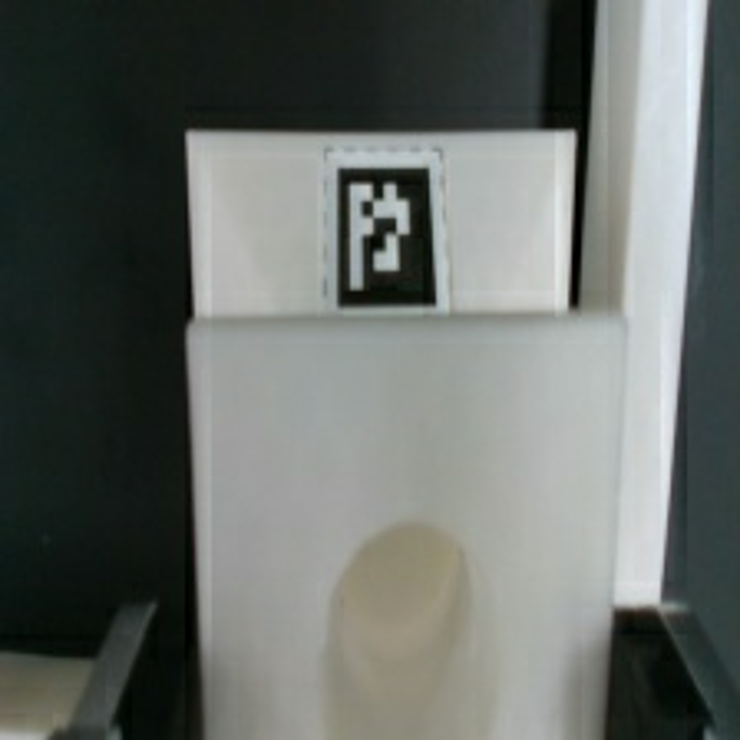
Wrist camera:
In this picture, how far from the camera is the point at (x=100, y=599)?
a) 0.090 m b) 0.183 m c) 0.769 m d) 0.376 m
b) 0.183 m
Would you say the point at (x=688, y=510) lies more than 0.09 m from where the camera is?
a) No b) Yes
b) Yes
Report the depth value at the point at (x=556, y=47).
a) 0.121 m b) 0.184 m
b) 0.184 m
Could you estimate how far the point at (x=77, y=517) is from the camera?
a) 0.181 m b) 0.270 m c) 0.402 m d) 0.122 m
a) 0.181 m
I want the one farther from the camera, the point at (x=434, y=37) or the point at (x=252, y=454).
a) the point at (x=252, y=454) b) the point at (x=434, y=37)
b) the point at (x=434, y=37)
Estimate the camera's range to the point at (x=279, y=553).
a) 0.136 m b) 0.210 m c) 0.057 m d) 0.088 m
d) 0.088 m
